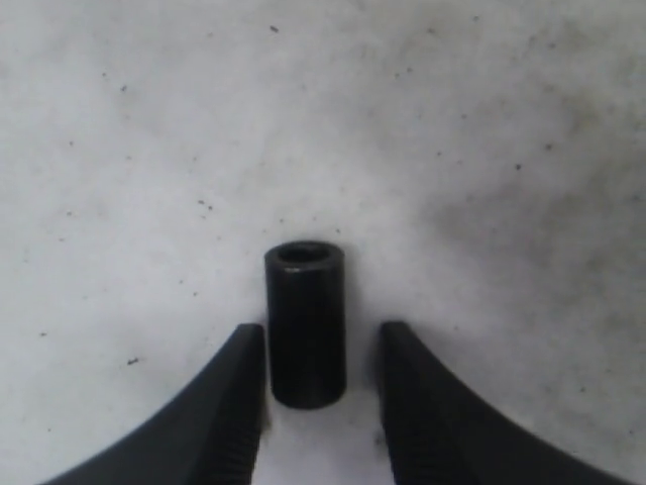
> What's the grasp width for the short black sleeve?
(1) 2.8 cm (2) 1.7 cm
2
> How long is the short black sleeve in reality?
(1) 2.1 cm (2) 3.8 cm
2
> The short black sleeve is how far from the camera?
(1) 10.5 cm (2) 5.9 cm (3) 1.8 cm (4) 3.3 cm
1
